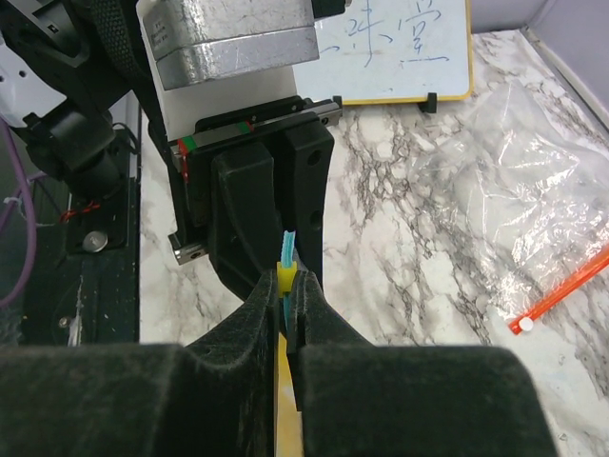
The 3D distance between the spot at (492, 236) and the spot at (194, 290) comes to 15.0 inches.
In the real scene, the spot at (229, 59) and the spot at (492, 143) are separated by 22.3 inches, point to point.
The z-distance from the camera to the spot at (563, 119) is 23.5 inches.
Looking through the camera, the spot at (51, 193) is about 19.6 inches away.
The spot at (492, 236) is at a depth of 19.1 inches.
